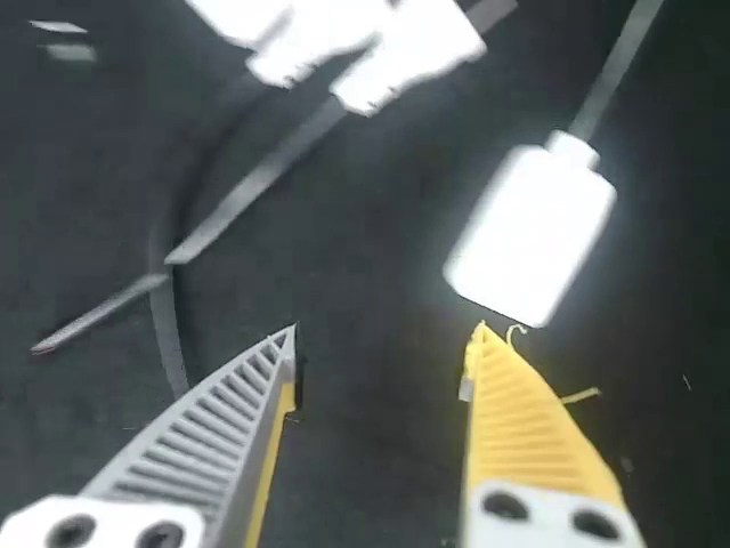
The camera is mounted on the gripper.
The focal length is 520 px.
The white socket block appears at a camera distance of 14.2 centimeters.
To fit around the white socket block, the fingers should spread 3.5 centimeters.
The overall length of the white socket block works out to 5.2 centimeters.
